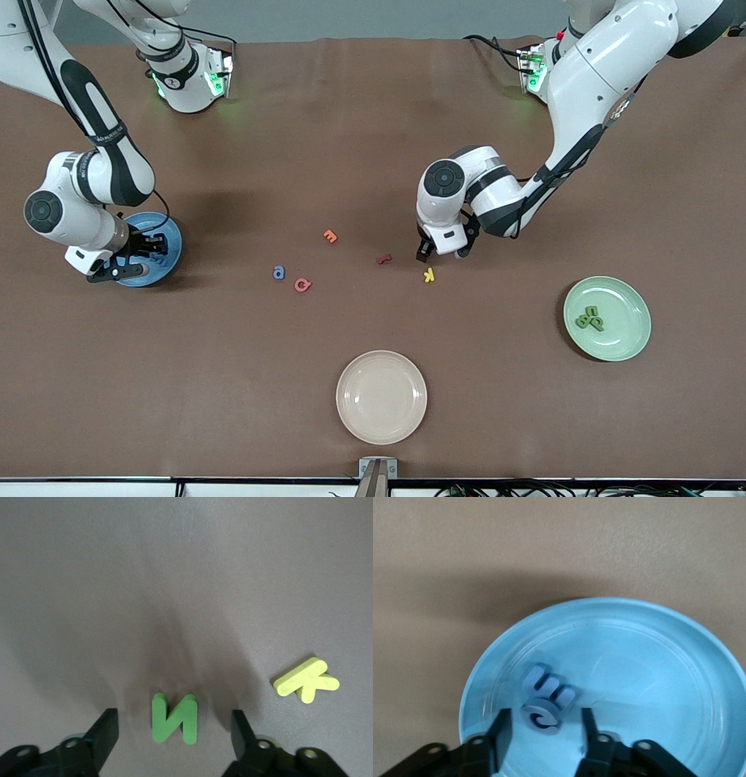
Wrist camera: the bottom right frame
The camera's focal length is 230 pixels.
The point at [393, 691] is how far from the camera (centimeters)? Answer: Roughly 18.1 cm
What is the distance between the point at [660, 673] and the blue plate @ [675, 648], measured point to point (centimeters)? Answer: Roughly 2.1 cm
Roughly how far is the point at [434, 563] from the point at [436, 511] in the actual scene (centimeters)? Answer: Roughly 3.2 cm
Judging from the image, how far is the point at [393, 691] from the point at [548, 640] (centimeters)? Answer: Roughly 13.6 cm
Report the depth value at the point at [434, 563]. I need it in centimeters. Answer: Roughly 15.3 cm
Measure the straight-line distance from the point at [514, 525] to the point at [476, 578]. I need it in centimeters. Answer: Roughly 4.3 cm
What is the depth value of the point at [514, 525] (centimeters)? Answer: Roughly 14.4 cm
